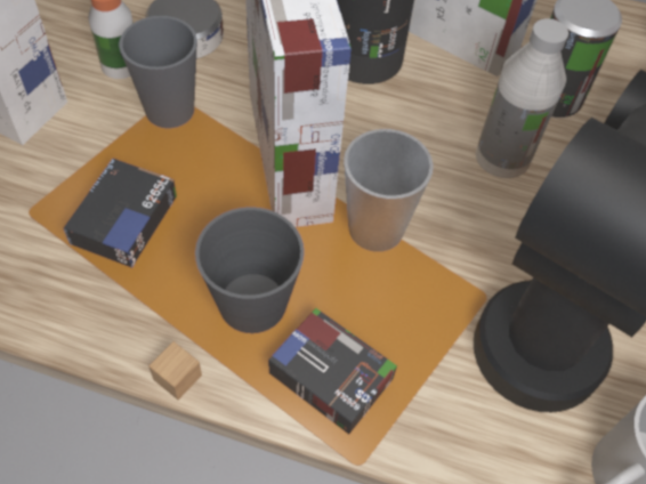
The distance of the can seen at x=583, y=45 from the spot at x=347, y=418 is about 42.8 centimeters.
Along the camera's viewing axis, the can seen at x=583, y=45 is 75.4 centimeters out.
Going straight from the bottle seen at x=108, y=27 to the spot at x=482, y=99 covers 40.4 centimeters.
